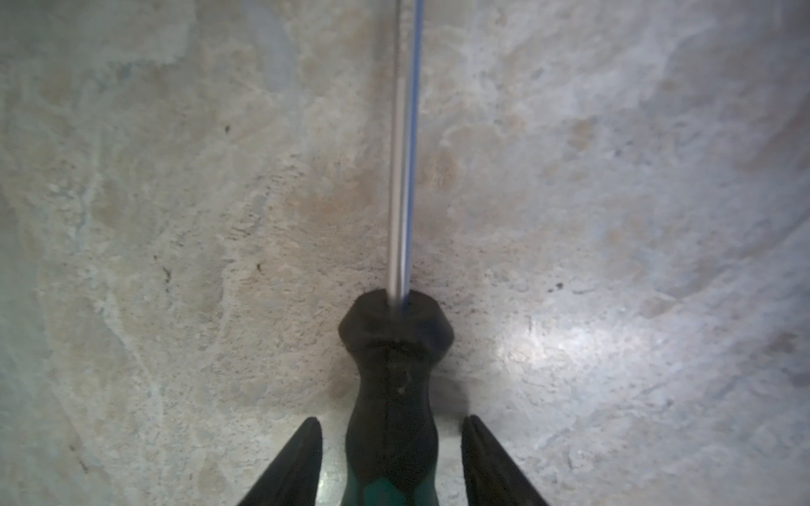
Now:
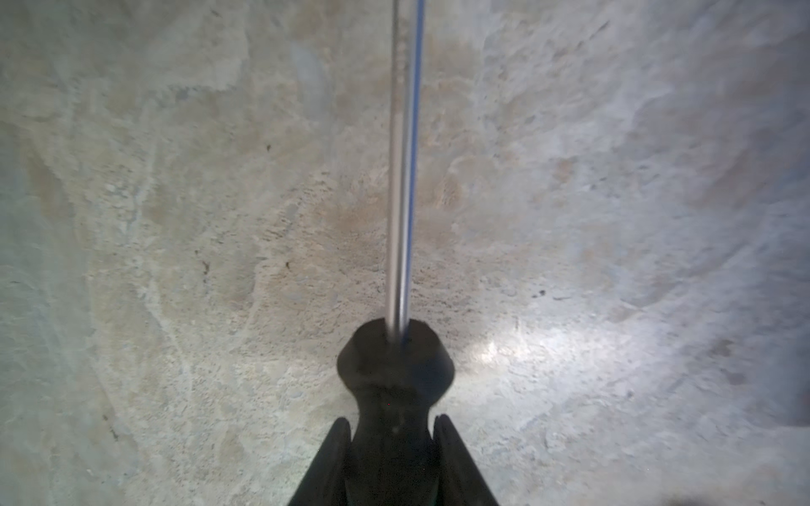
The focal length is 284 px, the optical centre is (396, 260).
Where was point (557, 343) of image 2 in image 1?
[580, 345]
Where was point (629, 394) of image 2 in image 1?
[668, 402]
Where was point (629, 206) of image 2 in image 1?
[663, 174]
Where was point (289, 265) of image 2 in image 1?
[260, 267]
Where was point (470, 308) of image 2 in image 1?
[473, 307]
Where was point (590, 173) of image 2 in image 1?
[613, 136]
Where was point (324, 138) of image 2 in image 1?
[291, 113]
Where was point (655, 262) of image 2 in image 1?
[697, 242]
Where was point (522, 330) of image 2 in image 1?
[536, 332]
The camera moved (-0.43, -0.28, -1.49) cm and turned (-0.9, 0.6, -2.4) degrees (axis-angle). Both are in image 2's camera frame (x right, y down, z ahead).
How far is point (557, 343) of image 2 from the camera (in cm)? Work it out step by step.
Match in image 1: (580, 345)
Lens distortion: small
Corrected for the turn = (580, 345) rotated by (0.9, -0.6, 2.4) degrees = (571, 347)
Disparity in x = 571 − 557 = 14 px
Pixels from centre = 571 − 396 = 175 px
Depth = (focal length × move right − pixels from centre × move ahead) ÷ disparity = (284 × (-0.43) − 175 × (-1.49)) ÷ 14 = (-122.12 − (-260.75)) ÷ 14 = 138.63 ÷ 14 = 9.9 cm
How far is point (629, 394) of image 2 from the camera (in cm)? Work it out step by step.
Match in image 1: (668, 402)
Lens distortion: small, but non-square pixels can throw off triangulation
Depth ≈ 10.1 cm
